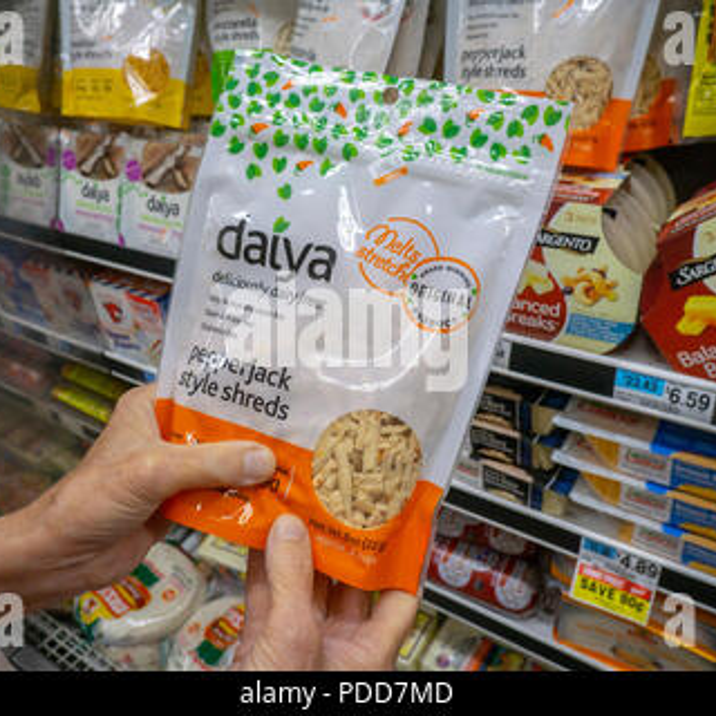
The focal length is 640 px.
Prompt: Does the point at <142, 488> fall at a range of less than 13 cm from the camera?
Response: No.

Prompt: Does the plastic package of cheese shreds at <318, 280> fall at a range of less than 20 cm from the camera?
Response: No.

Prompt: Does the point at <524, 45> fall at a range of less than 25 cm from the camera?
Response: No.

Prompt: Does the point at <294, 611> fall at a range of less than 20 cm from the camera?
Response: No.

Prompt: Does the point at <667, 435> fall at a range of less than 70 cm from the camera?
Response: Yes.

Prompt: Can you measure the plastic package of cheese shreds at <318, 280> to the point at <294, 611>?
Response: Approximately 14 cm.

